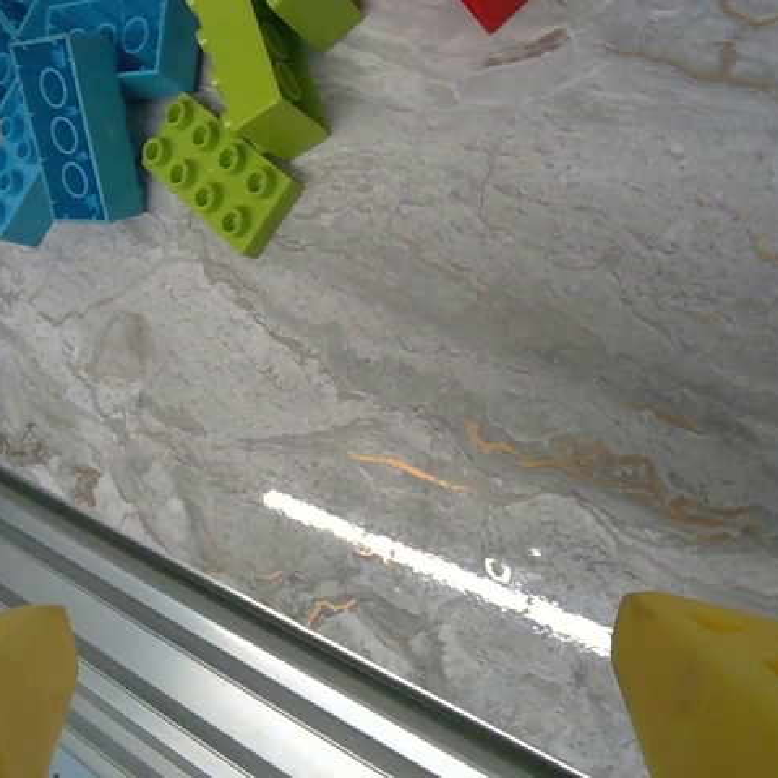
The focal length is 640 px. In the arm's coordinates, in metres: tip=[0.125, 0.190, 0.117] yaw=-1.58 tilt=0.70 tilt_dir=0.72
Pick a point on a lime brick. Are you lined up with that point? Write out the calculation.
Lime brick: at (209, 166)
Where the gripper would land if lowered straight down: (517, 526)
Offset right in the picture ≈ -0.102 m
Offset up in the picture ≈ 0.125 m
Picture right, in the arm's axes = (cos(yaw), sin(yaw)) = (cos(-1.58), sin(-1.58)) = (-0.009, -1.000)
Picture up, in the arm's axes = (-sin(yaw), cos(yaw)) = (1.000, -0.009)
Move = offset right × picture right + offset up × picture up = -0.102 × (-0.009, -1.000) + 0.125 × (1.000, -0.009) = (0.126, 0.101) m
Target = tip + move = (0.125, 0.190) + (0.126, 0.101) = (0.251, 0.291) m
Distance to move = √(0.126² + 0.101²) = 0.161 m
Lined up (within 0.02 m)? 0.161 ≥ 0.02, so no
